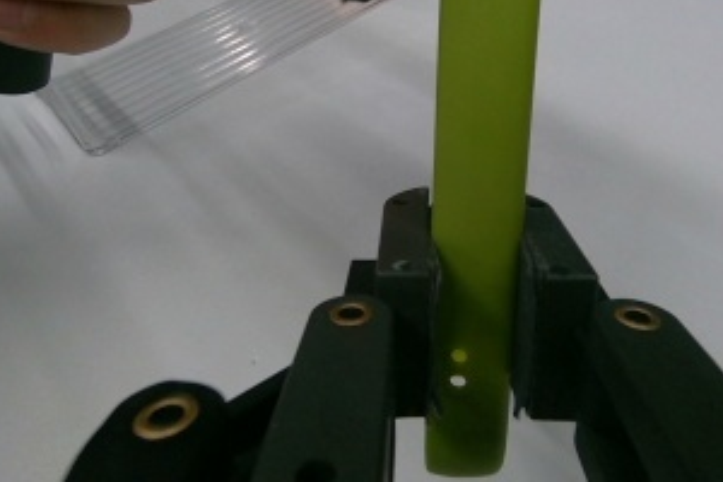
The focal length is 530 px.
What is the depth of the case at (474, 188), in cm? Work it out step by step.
True span ≈ 1.4 cm
Edge pixels: (434, 187), (523, 191)
Span in the image = √((523 - 434)² + (191 - 187)²) = 89 px
Depth = focal length · true span / span in the image = 530 · 1.4 / 89 = 8.3 cm
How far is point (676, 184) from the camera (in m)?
0.232
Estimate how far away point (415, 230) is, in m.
0.087
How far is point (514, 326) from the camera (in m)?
0.086
